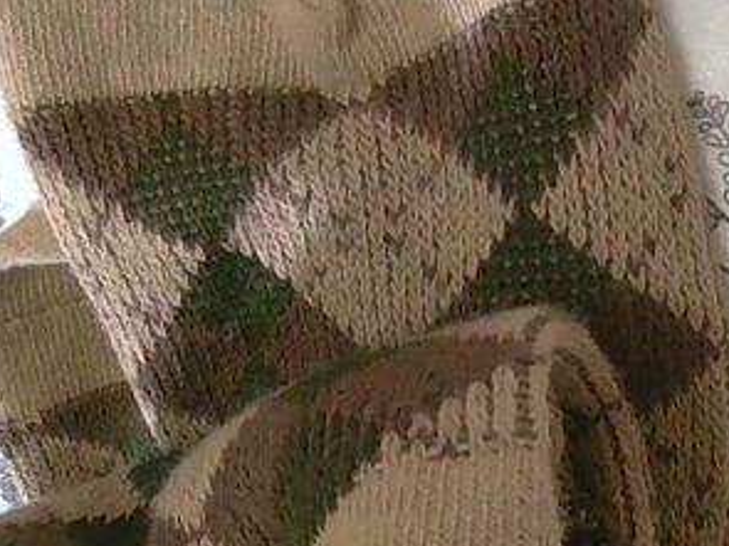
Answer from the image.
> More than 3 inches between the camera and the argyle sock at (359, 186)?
Yes
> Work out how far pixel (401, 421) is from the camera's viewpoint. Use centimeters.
7.7 centimeters
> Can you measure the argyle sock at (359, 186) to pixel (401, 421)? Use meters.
0.037 meters
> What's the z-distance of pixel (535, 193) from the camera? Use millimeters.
98 millimeters
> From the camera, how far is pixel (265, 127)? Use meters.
0.109 meters
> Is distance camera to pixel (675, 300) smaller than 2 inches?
No
